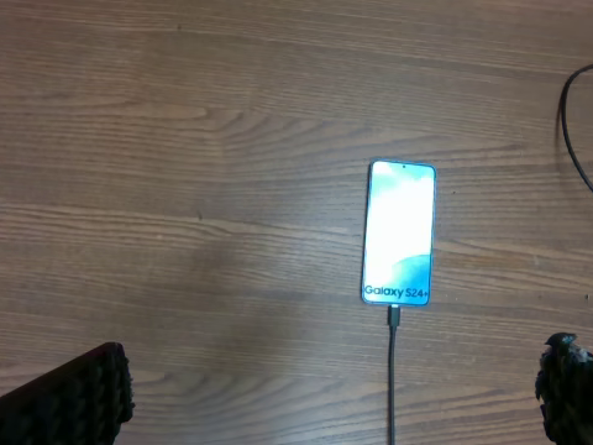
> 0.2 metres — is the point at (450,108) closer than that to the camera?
No.
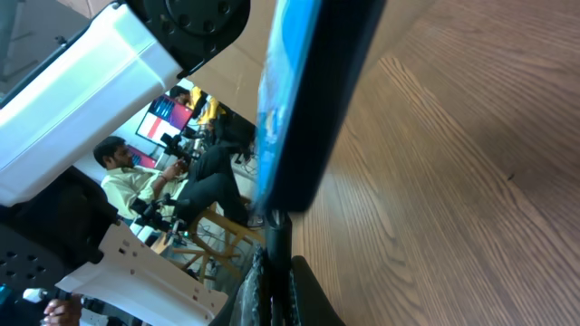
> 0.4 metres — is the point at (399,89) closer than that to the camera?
No.
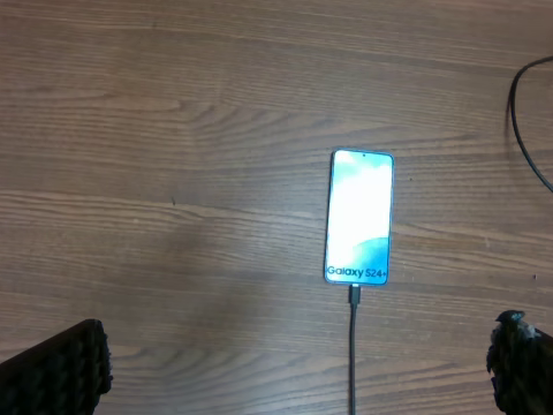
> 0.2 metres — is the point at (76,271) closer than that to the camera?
No.
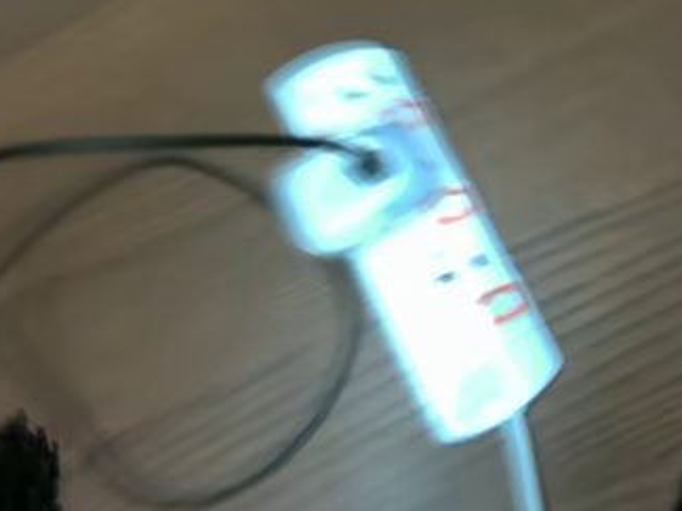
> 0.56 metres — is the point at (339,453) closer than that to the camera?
Yes.
